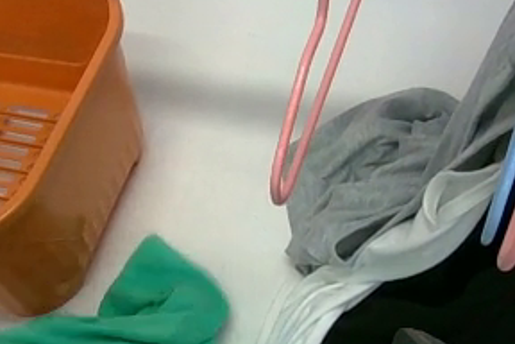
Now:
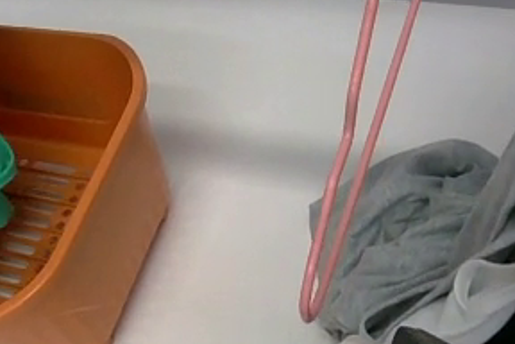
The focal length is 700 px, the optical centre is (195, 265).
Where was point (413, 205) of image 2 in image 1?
[383, 148]
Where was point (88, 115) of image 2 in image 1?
[61, 57]
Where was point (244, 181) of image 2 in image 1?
[217, 127]
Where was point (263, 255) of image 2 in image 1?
[235, 197]
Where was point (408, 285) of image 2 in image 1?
[378, 214]
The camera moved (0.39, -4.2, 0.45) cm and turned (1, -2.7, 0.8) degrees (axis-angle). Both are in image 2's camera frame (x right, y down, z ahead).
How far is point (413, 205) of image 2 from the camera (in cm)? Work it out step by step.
In image 1: (383, 148)
Lens distortion: small
Without the rotation = (383, 148) rotated by (-1, 2.7, -0.8) degrees = (417, 156)
Disparity in y = 156 - 205 = -49 px
Pixels from centre = 156 - 265 = -109 px
Depth = (focal length * move down - pixels from centre * move ahead) / disparity = (700 * (-4.2) - (-109) * 0.45) / (-49) = (-2940 - (-49.05)) / (-49) = -2890.95 / (-49) = 59.0 cm
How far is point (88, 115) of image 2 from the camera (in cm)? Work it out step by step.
In image 1: (61, 57)
Lens distortion: small
Without the rotation = (61, 57) rotated by (-1, 2.7, -0.8) degrees = (93, 73)
Disparity in y = 73 - 115 = -42 px
Pixels from centre = 73 - 265 = -192 px
Depth = (focal length * move down - pixels from centre * move ahead) / disparity = (700 * (-4.2) - (-192) * 0.45) / (-42) = (-2940 - (-86.4)) / (-42) = -2853.6 / (-42) = 67.9 cm
